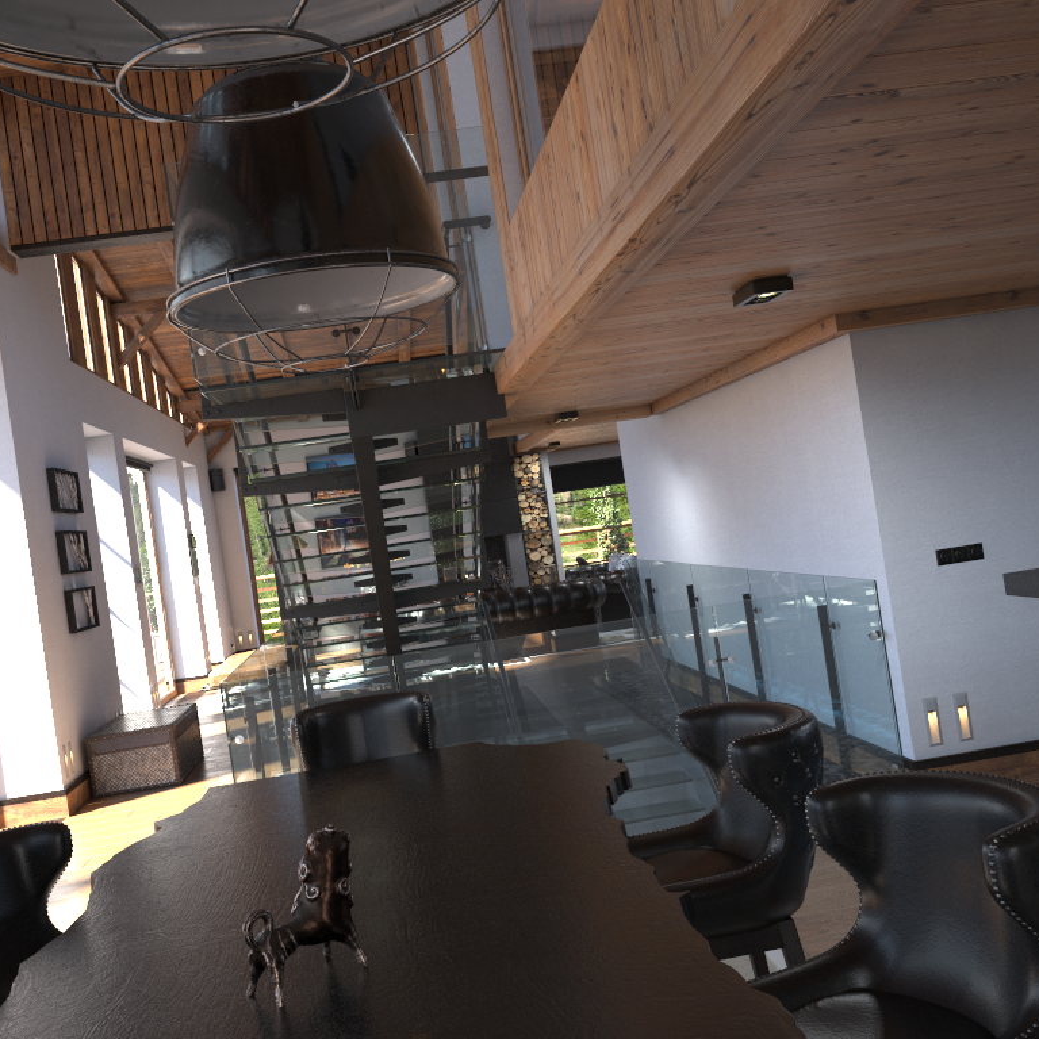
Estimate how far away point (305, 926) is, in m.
1.968
